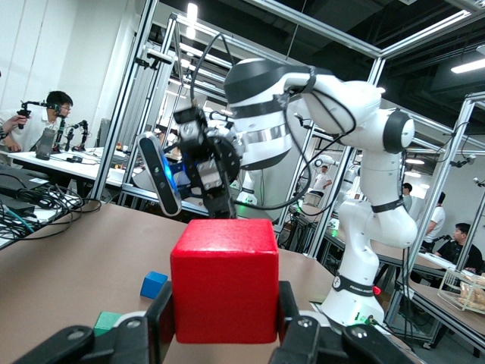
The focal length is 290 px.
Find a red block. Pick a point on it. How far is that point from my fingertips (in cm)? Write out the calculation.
Where the fingertips would meet: pixel (226, 296), depth ≈ 16.4 cm
Red block: pixel (223, 259), depth ≈ 13.5 cm
Ahead = object depth − fingertip depth = 13.5 − 16.4 = -2.9 cm
Right of the fingertips ≈ 0.0 cm
Down from the fingertips ≈ -2.8 cm
Distance = √(ahead² + right² + down²) = √((-2.9)² + 0.0² + (-2.8)²) = 4.0 cm
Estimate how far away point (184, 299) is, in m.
0.138
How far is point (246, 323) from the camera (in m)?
0.140
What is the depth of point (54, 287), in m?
0.675
